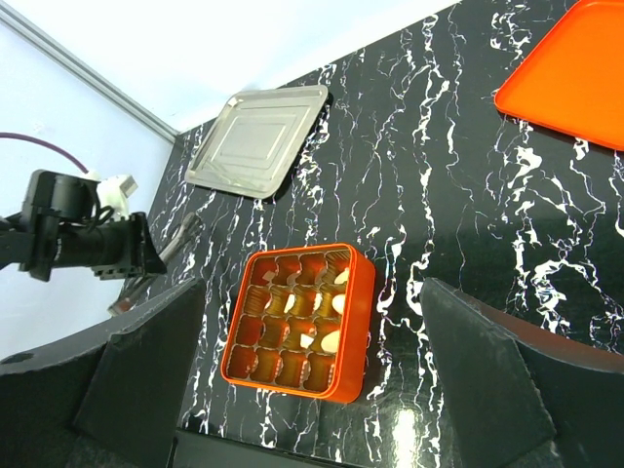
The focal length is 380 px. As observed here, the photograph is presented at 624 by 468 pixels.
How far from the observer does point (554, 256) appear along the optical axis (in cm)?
38.8

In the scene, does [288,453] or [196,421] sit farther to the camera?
[196,421]

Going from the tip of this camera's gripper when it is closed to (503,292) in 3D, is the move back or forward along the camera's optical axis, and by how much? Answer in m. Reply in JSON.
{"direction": "forward", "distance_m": 0.253}

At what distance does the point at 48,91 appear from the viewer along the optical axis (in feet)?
2.83

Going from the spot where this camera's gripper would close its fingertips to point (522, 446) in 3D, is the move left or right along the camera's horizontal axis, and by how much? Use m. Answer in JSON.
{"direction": "right", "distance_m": 0.044}

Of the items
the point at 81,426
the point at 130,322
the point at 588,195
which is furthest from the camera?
the point at 588,195

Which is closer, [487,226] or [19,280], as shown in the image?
[487,226]

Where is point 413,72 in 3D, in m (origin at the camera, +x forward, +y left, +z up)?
(0.626, -0.161, 0.273)

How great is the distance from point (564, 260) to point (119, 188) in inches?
22.64

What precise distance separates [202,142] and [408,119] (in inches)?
21.33

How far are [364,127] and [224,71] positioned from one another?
1.430 ft

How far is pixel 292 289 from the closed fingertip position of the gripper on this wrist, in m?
0.39

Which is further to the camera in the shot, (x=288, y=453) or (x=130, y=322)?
(x=288, y=453)

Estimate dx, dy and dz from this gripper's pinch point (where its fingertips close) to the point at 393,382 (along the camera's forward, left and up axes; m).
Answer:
(0.279, -0.089, -0.143)

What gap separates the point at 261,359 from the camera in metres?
0.50

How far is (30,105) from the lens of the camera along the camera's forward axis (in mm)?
829

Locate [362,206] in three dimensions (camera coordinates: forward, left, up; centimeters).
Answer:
(56.6, -6.8, 4.7)

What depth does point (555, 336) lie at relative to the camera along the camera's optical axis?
86 mm

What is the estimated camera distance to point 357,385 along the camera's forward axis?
1.440 feet

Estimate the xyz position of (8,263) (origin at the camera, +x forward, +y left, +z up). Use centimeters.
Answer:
(42.0, 34.3, -2.8)

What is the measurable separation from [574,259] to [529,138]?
0.537 feet

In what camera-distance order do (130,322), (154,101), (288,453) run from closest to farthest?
(130,322)
(288,453)
(154,101)

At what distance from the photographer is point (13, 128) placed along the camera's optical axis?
0.80 meters

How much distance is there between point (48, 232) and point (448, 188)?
496 mm

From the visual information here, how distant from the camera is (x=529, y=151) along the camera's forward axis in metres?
0.45

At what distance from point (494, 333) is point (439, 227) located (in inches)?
16.00

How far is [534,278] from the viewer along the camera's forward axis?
0.39 metres
